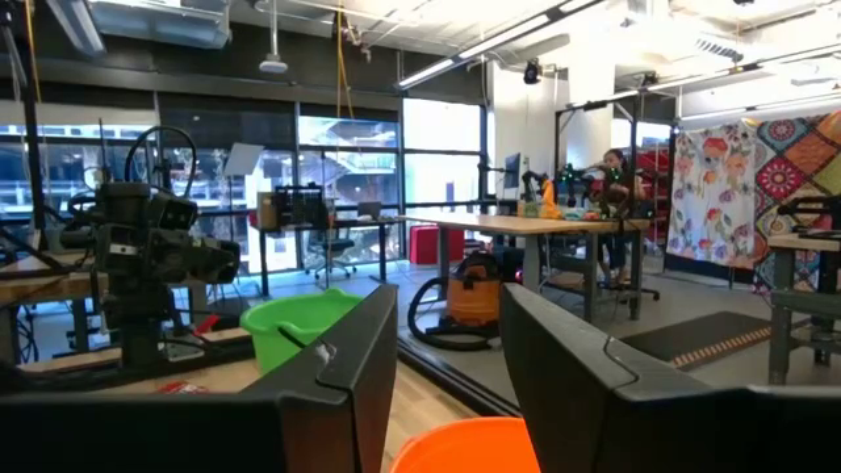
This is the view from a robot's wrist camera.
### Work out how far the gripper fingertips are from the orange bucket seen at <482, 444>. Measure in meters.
0.236m.

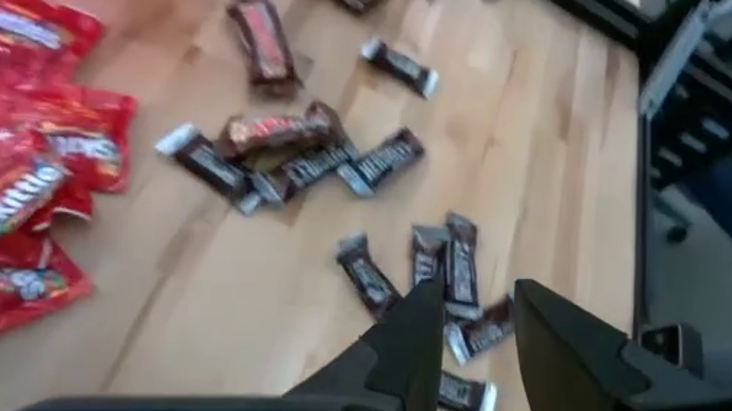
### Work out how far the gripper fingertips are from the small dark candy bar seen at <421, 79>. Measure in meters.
0.373m.

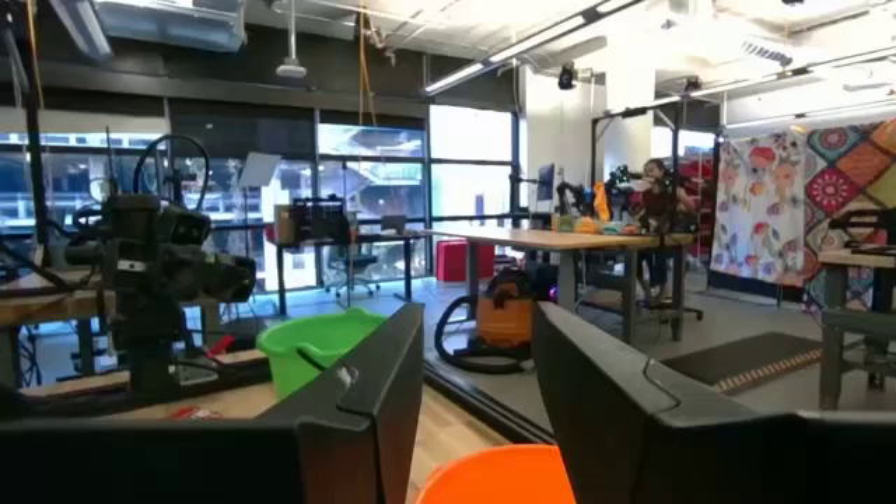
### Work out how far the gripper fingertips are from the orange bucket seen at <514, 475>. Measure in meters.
0.237m.

